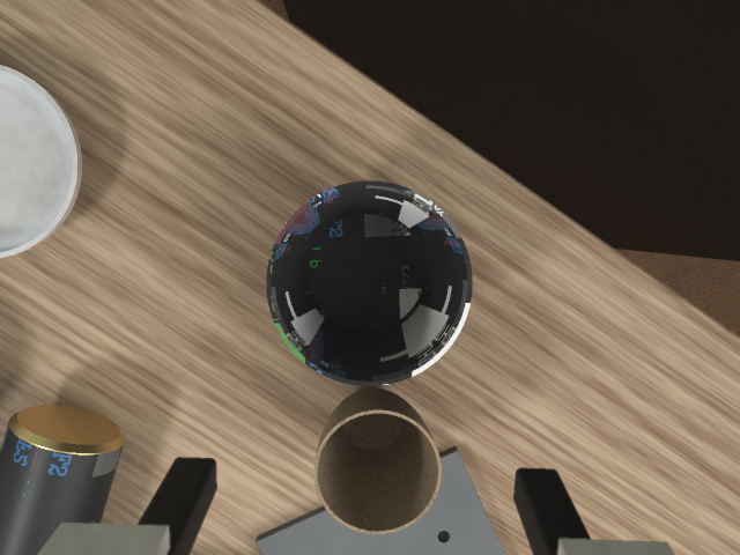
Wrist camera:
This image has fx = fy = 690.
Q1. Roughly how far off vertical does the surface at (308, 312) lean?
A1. 10 deg

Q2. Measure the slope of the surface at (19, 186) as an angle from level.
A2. 0 deg

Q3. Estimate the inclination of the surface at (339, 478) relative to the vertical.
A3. 6 deg

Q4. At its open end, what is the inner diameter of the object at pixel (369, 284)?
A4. 0.115 m

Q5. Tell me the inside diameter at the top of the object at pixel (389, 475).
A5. 0.071 m

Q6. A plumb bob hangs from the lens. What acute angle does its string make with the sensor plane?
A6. 85 deg

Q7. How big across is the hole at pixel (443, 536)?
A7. 0.009 m

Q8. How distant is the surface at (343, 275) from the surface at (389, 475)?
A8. 0.143 m

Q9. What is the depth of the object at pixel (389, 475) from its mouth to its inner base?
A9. 0.104 m

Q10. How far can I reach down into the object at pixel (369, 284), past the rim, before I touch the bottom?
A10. 0.095 m

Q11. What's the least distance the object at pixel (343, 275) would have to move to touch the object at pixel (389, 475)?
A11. 0.012 m

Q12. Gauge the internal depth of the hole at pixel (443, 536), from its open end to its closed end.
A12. 0.008 m

